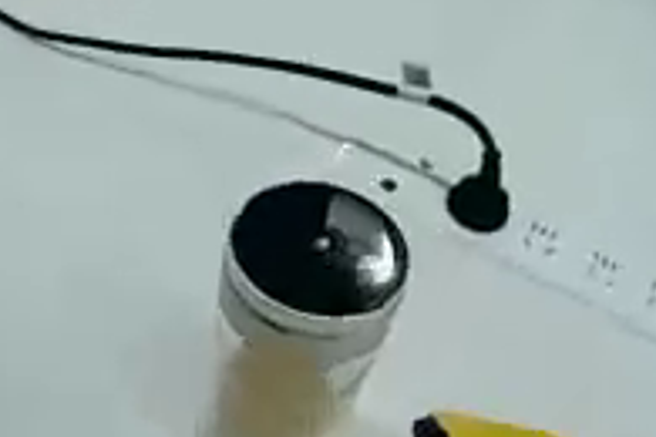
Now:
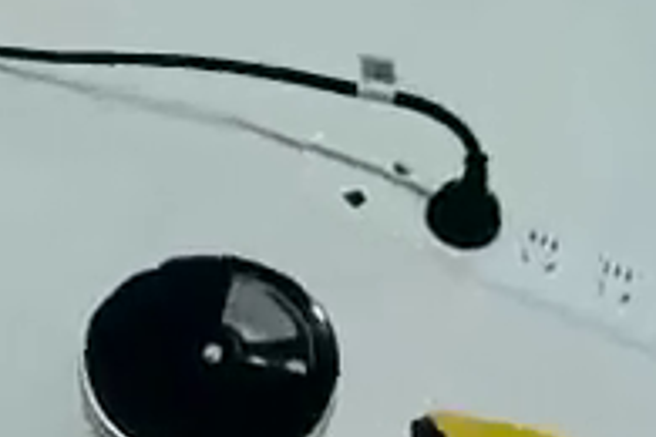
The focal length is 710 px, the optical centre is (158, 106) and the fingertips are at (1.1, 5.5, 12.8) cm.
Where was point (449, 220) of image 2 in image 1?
[466, 207]
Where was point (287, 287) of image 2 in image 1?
[372, 208]
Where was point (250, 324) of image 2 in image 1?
[358, 222]
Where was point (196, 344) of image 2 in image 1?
[306, 239]
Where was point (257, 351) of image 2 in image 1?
[364, 239]
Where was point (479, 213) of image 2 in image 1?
[492, 203]
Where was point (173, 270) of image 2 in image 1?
[275, 193]
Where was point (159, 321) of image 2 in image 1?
[266, 228]
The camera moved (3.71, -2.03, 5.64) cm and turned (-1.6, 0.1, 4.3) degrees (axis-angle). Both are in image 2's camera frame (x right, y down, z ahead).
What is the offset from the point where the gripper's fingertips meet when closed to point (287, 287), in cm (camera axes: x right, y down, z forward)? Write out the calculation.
Match in image 1: (372, 208)
Lens distortion: small
With the camera's turn undone = (372, 208) rotated by (1.6, -0.1, -4.3) degrees = (376, 172)
Parallax in y = 172 - 287 = -115 px
Pixels from centre = 172 - 106 = 66 px
Depth = (focal length * move down - pixels from centre * move ahead) / parallax = (710 * (-2.03) - 66 * 5.64) / (-115) = (-1441.3 - 372.24) / (-115) = -1813.54 / (-115) = 15.8 cm
Right of the camera ~ 3.0 cm
Down from the camera ~ 4.2 cm
From the fingertips = (right, down, depth) - fingertips = (3.0, 4.2, 15.8) - (1.1, 5.5, 12.8) = (1.9, -1.3, 3.0) cm
Would closing now pinch that exact spot? no
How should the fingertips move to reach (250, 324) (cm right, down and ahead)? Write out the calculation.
Match in image 1: (358, 222)
Lens distortion: small
With the camera's turn undone = (358, 222) rotated by (1.6, -0.1, -4.3) degrees = (363, 187)
Parallax in y = 187 - 324 = -137 px
Pixels from centre = 187 - 106 = 81 px
Depth = (focal length * move down - pixels from centre * move ahead) / parallax = (710 * (-2.03) - 81 * 5.64) / (-137) = (-1441.3 - 456.84) / (-137) = -1898.14 / (-137) = 13.9 cm
Right of the camera ~ 1.9 cm
Down from the camera ~ 4.4 cm
From the fingertips = (right, down, depth) - fingertips = (1.9, 4.4, 13.9) - (1.1, 5.5, 12.8) = (0.8, -1.1, 1.1) cm
Would closing now pinch that exact spot? maybe
